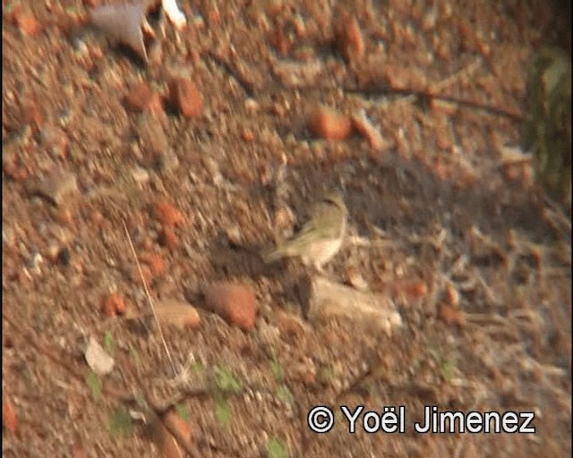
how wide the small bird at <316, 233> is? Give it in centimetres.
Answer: roughly 5.1 centimetres
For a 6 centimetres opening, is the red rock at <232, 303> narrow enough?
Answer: yep
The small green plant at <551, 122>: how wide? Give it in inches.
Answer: roughly 2.4 inches
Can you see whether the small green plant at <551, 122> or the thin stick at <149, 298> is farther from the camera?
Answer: the small green plant
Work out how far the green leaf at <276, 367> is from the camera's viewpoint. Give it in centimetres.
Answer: roughly 154.8 centimetres
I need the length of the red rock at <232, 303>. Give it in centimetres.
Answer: roughly 6.6 centimetres
